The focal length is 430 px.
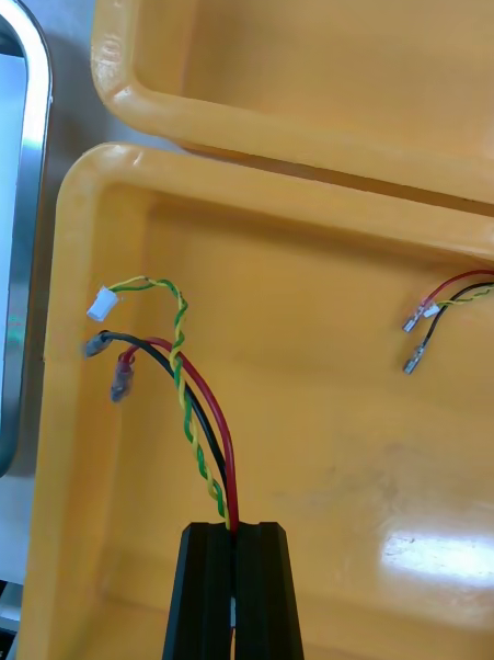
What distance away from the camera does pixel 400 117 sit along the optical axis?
8.37 inches

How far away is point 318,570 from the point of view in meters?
0.279

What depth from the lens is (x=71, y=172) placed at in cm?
16.4

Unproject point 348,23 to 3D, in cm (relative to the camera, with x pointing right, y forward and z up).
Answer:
(4.9, 20.4, 14.6)

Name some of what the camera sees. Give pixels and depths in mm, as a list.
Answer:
- yellow bin [344, 491]: 264 mm

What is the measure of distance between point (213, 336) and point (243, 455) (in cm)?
7.6

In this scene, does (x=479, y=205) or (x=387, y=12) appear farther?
(x=387, y=12)

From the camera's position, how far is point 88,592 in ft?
0.902

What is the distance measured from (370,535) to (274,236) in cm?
19.3

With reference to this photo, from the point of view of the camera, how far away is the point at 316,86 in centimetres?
21.1

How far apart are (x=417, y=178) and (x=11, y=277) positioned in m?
0.191

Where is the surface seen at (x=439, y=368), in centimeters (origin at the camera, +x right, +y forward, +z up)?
(10.7, 24.3, -2.2)

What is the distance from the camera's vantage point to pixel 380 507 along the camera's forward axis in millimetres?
266

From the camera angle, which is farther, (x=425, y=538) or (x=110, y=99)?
(x=425, y=538)

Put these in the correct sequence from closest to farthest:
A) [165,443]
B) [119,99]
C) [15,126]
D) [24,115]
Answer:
[119,99] < [24,115] < [15,126] < [165,443]

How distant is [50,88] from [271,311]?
151mm

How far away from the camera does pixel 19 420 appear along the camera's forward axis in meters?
0.235

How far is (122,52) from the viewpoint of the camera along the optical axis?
0.501 feet
